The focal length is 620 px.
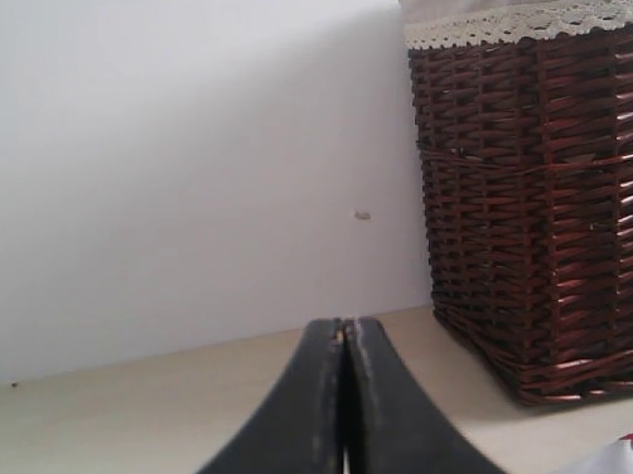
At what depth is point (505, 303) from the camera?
0.53 meters

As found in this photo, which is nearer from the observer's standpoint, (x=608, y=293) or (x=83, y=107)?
(x=608, y=293)

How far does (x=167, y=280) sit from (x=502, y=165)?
1.267 feet

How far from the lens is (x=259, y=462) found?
0.07 metres

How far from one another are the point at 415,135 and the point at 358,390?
0.61 m

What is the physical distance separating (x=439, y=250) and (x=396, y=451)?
1.908 feet

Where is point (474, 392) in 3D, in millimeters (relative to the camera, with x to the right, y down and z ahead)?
(142, 139, 564)

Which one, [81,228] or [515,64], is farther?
[81,228]

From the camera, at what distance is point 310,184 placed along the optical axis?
683 mm

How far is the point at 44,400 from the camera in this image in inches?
25.57

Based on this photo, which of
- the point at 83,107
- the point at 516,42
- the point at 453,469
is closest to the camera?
the point at 453,469

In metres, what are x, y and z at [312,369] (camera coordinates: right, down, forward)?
(-0.001, 0.020, 0.095)

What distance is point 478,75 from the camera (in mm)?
492

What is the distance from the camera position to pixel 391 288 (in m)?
0.73

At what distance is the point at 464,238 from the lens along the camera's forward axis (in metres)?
0.58

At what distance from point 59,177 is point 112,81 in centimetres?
11.2

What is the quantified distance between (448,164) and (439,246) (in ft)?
0.33

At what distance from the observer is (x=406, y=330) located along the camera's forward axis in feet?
2.27

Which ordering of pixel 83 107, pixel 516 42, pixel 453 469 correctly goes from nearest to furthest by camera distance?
pixel 453 469, pixel 516 42, pixel 83 107

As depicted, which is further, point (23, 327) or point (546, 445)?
point (23, 327)

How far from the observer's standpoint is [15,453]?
0.57 metres

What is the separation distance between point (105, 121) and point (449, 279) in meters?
0.38

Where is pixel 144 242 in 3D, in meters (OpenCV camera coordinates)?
(-0.184, 0.006, 0.675)
